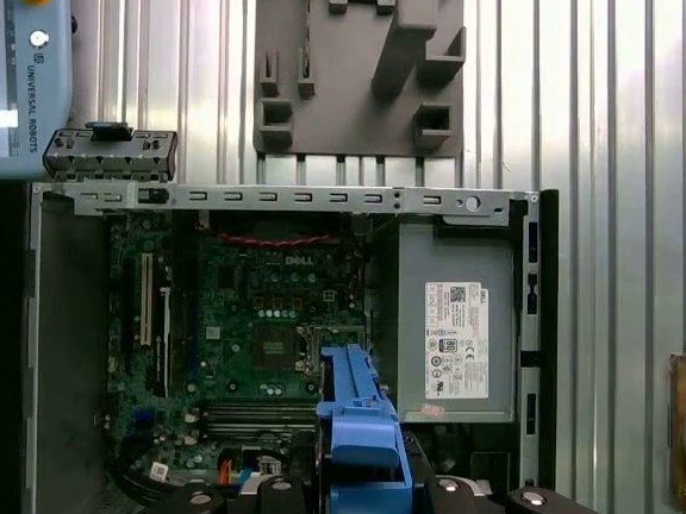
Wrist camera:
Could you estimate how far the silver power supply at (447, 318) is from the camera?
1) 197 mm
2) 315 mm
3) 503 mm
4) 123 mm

2) 315 mm

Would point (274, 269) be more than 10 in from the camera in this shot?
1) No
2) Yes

2) Yes

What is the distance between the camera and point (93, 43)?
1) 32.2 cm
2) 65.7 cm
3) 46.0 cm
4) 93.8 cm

3) 46.0 cm

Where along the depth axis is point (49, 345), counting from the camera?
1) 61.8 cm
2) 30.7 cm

2) 30.7 cm

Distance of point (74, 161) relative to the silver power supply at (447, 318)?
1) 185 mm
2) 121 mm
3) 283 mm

3) 283 mm

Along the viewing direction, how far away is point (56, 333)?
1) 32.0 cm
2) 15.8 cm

1) 32.0 cm

